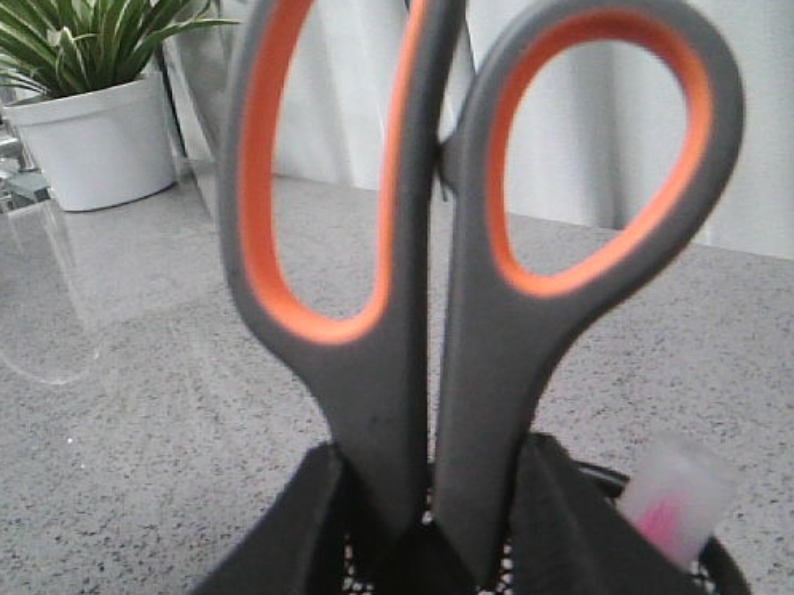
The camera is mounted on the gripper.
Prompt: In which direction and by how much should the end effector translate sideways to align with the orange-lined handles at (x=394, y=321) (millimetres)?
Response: Left by 6mm.

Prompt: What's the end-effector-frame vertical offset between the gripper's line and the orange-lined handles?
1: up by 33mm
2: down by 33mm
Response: 1

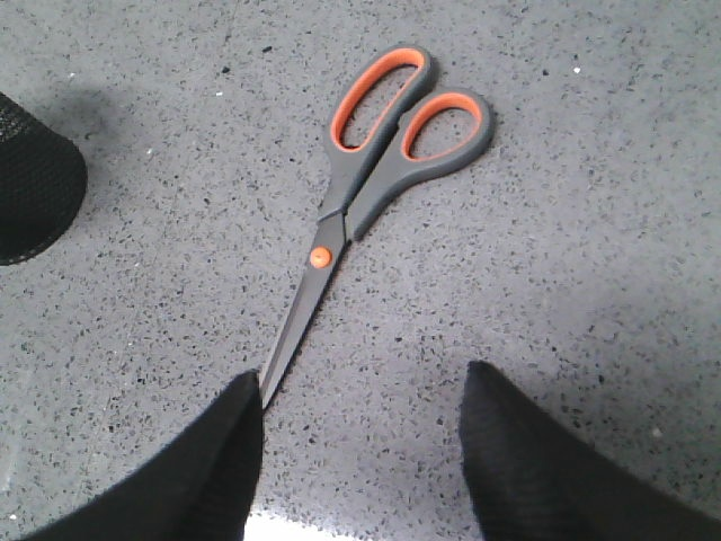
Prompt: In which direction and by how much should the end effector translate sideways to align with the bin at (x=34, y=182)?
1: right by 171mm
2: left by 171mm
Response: 2

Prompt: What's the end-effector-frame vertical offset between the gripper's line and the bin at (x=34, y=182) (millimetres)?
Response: Up by 6mm.

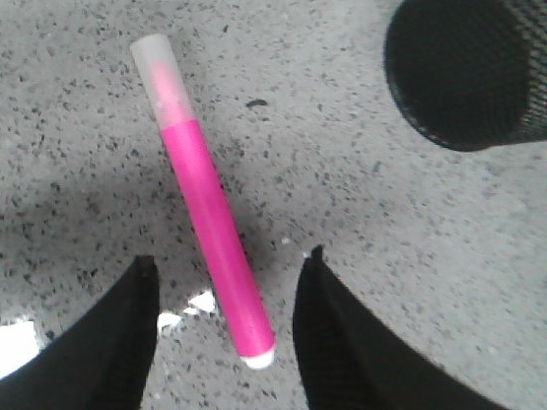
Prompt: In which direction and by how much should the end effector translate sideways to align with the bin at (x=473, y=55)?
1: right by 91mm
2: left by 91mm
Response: 1

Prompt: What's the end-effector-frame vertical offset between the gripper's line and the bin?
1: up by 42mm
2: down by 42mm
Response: 1

